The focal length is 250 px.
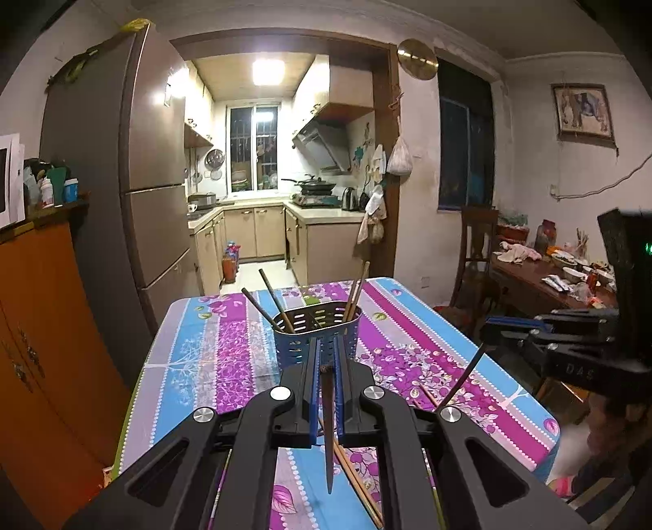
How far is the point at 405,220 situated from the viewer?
5.394 ft

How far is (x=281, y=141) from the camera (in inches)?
126.99

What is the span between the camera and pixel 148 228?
2.487 feet

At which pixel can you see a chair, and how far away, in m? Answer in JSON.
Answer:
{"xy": [476, 244], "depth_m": 1.853}

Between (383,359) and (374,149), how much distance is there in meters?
1.703

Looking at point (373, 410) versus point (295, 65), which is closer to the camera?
point (373, 410)

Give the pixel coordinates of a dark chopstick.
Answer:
[328, 428]

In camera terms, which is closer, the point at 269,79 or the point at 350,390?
the point at 350,390

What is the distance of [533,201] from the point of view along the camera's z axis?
156.3 cm

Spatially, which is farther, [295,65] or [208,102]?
[208,102]

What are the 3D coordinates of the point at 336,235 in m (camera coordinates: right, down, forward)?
(0.084, -0.312, 1.860)

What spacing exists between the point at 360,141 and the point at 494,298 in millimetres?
1721

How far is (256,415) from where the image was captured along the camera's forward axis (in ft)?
0.224

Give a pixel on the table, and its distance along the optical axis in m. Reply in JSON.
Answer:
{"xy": [227, 350], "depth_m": 0.521}

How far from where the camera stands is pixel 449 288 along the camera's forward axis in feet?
6.618

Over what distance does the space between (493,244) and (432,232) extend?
2.117 feet

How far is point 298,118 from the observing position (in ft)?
8.067

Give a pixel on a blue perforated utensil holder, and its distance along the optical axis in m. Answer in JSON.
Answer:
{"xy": [296, 345], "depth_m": 0.370}

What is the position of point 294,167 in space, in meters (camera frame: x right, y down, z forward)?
(-0.441, -1.584, 3.349)

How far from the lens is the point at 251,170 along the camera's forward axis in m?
3.331

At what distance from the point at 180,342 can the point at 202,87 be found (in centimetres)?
278.6
